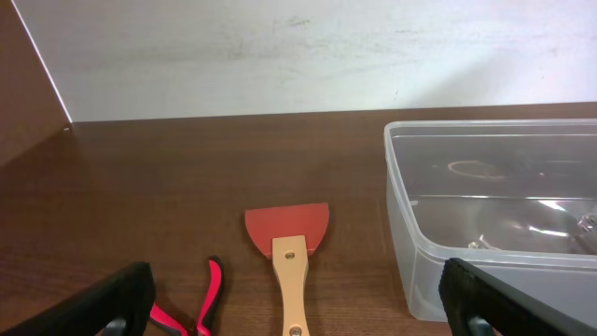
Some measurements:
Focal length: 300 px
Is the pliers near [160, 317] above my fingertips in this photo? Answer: no
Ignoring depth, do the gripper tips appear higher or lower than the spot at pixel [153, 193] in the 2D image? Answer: lower
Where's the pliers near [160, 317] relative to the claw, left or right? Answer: left
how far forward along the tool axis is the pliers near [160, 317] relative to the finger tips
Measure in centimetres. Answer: 10.1 centimetres
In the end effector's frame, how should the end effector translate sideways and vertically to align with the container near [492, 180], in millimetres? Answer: right 221 millimetres, down 91 millimetres
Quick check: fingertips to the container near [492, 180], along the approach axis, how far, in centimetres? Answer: 23.3 centimetres
